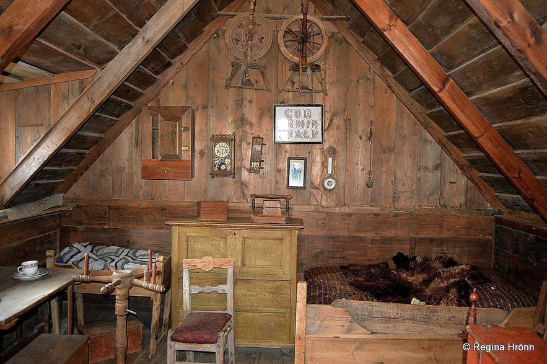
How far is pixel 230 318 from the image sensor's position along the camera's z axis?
8.79 feet

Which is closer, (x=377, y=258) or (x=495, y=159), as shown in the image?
(x=495, y=159)

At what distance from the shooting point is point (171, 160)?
136 inches

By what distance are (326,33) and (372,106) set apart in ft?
2.64

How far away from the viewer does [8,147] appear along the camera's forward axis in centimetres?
270

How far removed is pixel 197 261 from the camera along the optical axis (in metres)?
2.78

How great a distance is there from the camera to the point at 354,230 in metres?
3.51

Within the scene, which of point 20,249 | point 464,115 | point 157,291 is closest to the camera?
point 157,291

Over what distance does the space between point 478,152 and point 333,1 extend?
5.74 feet

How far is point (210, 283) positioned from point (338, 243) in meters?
1.26

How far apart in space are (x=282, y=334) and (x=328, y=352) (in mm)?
923

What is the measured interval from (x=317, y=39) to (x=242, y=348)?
9.32 feet

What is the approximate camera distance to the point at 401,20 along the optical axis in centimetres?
249

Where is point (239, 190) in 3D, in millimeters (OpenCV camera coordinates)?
(-327, 83, 3543)

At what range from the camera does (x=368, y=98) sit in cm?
346

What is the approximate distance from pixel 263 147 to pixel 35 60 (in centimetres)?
189

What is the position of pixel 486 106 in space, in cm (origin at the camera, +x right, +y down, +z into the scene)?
(139, -49, 241)

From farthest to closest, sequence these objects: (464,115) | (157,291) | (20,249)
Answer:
(20,249)
(464,115)
(157,291)

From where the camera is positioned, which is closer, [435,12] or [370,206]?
[435,12]

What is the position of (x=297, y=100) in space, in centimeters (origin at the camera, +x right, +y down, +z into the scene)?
(22, -77, 349)

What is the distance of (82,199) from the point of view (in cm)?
362

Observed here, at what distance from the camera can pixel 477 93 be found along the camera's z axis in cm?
240

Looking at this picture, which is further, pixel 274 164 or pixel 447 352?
pixel 274 164
